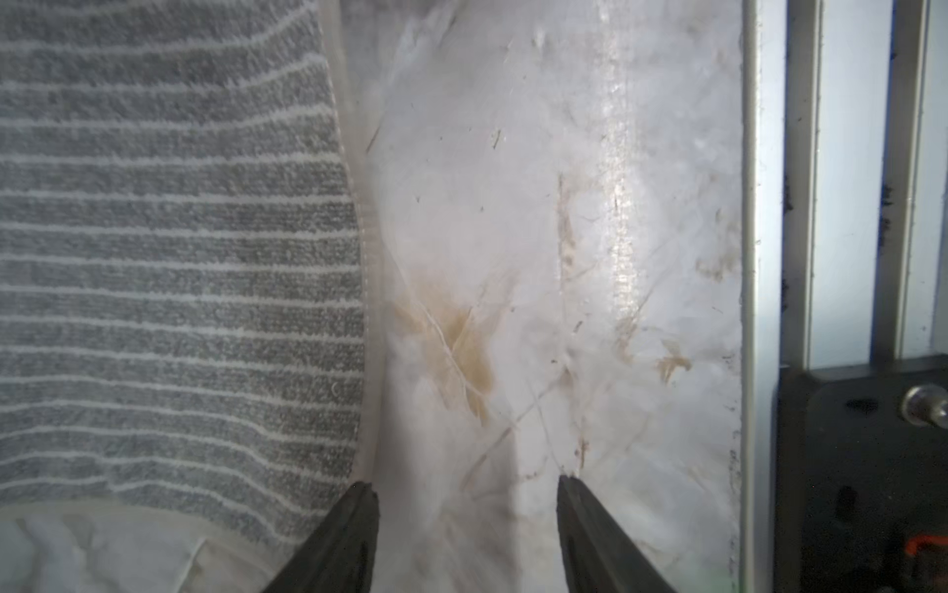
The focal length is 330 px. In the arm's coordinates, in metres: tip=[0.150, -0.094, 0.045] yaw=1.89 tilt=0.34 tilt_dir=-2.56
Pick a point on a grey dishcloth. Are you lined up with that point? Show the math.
Grey dishcloth: pixel (182, 301)
Going straight down, the gripper lands at: (478, 425)
Error right in the picture ≈ -0.117 m
Error up in the picture ≈ 0.047 m
Picture right, in the arm's axes = (cos(yaw), sin(yaw)) = (cos(1.89), sin(1.89)) = (-0.314, 0.949)
Picture up, in the arm's axes = (-sin(yaw), cos(yaw)) = (-0.949, -0.314)
Move = error right * picture right + error up * picture up = -0.117 * (-0.314, 0.949) + 0.047 * (-0.949, -0.314) = (-0.008, -0.126) m
Goal = tip + move = (0.150, -0.094) + (-0.008, -0.126) = (0.142, -0.220) m
Distance to move = sqrt((-0.008)^2 + (-0.126)^2) = 0.126 m
Lined up (within 0.02 m)? 0.126 >= 0.02, so no
